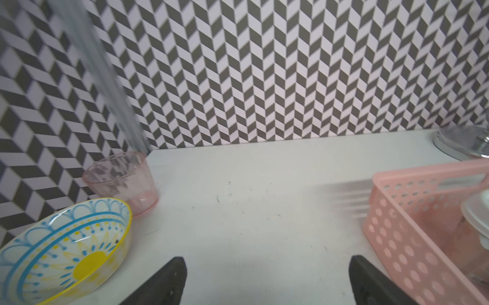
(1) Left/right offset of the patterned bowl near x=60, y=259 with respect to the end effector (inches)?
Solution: Left by 9.0 in.
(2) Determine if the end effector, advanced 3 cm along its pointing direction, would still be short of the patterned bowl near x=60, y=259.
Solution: Yes.
